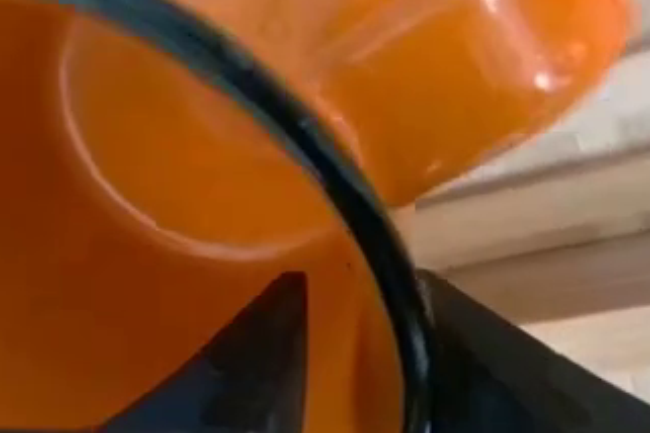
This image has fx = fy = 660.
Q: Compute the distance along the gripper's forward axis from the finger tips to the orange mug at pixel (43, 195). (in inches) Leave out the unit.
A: 0.8
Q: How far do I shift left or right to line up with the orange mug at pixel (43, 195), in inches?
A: left by 2.3
